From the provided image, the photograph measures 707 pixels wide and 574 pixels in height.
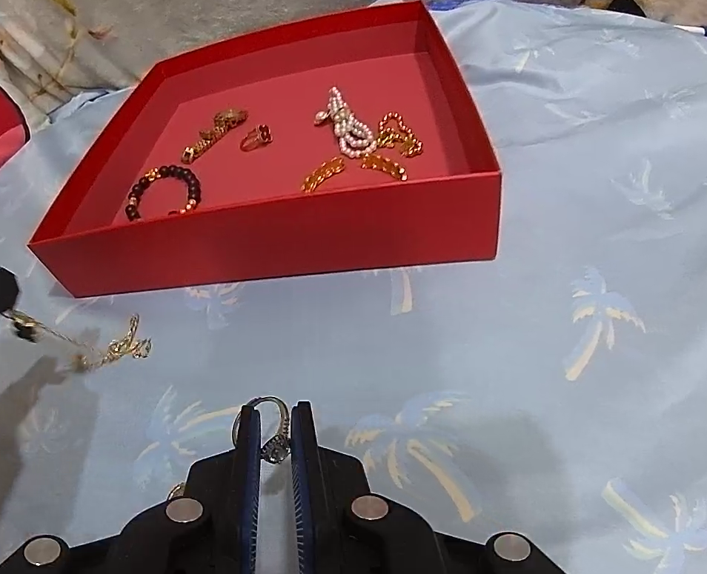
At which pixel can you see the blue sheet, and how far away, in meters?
[645,269], 0.185 meters

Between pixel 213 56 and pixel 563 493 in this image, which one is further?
pixel 213 56

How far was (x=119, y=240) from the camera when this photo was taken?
0.654ft

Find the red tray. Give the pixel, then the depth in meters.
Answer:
[274,247], 0.203 meters

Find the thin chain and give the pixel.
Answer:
(115,349)

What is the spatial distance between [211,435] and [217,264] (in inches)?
3.32

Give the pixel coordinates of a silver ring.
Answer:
[274,429]

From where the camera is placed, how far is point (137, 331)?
8.27 inches

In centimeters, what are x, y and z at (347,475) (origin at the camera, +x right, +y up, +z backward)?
(0.0, -3.9, -9.0)

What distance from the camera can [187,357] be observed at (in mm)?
194

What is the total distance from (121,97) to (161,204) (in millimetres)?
264

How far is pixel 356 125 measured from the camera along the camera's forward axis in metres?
0.28

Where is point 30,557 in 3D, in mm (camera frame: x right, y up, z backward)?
(-51, -44, -51)

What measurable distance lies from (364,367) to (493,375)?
0.164 ft

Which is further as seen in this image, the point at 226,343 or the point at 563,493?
the point at 226,343

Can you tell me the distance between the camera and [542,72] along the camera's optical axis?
0.982 ft

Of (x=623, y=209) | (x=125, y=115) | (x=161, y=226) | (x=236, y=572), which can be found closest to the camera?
(x=236, y=572)

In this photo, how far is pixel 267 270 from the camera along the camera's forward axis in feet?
0.70

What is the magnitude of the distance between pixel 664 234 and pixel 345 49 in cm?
28.1

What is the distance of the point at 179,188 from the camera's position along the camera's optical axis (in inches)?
11.40

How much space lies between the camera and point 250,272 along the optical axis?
0.711 ft
